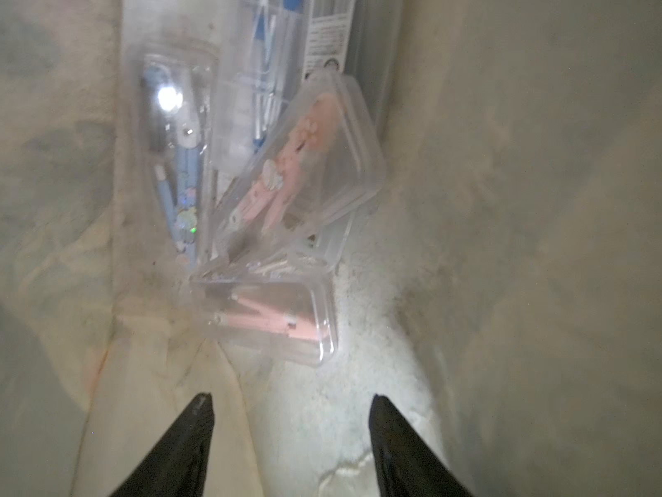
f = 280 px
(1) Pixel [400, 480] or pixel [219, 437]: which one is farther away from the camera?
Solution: Pixel [219, 437].
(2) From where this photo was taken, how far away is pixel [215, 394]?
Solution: 0.207 meters.
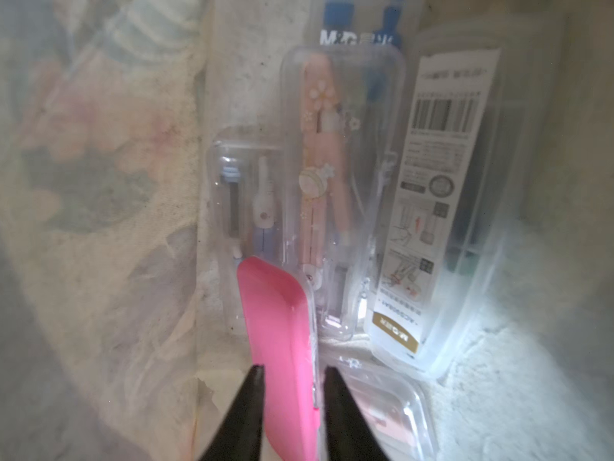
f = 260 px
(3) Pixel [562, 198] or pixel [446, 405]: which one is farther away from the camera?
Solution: Pixel [446, 405].
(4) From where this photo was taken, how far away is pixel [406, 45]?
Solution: 0.107 meters.
